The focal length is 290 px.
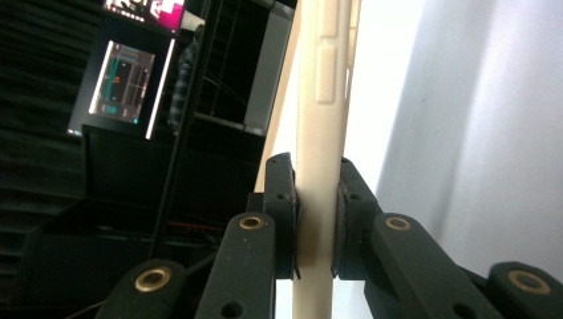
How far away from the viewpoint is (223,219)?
5.362 ft

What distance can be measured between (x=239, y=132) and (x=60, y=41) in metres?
1.121

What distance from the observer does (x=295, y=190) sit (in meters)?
0.087

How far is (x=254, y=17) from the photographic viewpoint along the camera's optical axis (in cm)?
181.1

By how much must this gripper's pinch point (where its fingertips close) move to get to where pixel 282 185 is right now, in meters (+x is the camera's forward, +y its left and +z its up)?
(-0.026, 0.009, 0.000)

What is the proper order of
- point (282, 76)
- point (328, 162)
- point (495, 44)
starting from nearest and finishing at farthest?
point (328, 162) < point (495, 44) < point (282, 76)

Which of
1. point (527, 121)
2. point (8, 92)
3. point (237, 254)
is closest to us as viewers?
point (237, 254)

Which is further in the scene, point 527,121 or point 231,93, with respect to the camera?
point 231,93

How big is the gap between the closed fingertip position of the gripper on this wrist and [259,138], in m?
1.683

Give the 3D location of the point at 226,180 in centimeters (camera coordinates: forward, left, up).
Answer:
(161.2, 30.9, -11.3)

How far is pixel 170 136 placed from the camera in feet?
5.124

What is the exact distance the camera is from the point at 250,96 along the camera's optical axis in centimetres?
175.5

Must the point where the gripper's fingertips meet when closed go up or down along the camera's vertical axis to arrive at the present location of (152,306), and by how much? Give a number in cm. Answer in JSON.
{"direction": "down", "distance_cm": 1.9}

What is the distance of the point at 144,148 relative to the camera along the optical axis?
1.408 metres

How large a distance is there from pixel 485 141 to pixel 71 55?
2060 mm

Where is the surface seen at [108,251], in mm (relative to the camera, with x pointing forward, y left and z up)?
(1253, 759, -403)

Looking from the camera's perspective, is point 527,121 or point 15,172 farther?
point 15,172

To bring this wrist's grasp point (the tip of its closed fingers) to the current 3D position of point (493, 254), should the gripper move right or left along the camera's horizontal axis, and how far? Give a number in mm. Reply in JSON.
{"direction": "right", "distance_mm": 91}

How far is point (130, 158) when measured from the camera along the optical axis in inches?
55.53

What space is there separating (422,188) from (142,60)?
1659 mm

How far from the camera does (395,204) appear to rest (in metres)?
0.195

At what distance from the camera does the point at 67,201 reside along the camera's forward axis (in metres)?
1.655

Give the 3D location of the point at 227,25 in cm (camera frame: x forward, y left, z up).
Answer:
(177.2, 33.3, 82.6)

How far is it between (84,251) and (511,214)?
1.496 metres

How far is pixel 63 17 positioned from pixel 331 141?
212.3 cm

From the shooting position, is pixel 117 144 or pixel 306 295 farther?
pixel 117 144

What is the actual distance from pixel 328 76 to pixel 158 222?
3.915ft
